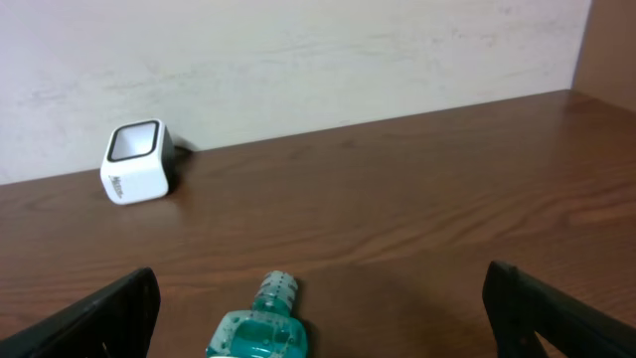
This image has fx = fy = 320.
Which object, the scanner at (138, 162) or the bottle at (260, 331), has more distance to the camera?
the scanner
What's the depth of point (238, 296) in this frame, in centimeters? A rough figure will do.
30 centimeters
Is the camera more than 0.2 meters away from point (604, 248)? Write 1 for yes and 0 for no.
1
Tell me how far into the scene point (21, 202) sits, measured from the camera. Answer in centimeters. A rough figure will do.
53 centimeters
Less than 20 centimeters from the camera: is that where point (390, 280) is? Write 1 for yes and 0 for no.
0
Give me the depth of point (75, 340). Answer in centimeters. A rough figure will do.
6 centimeters
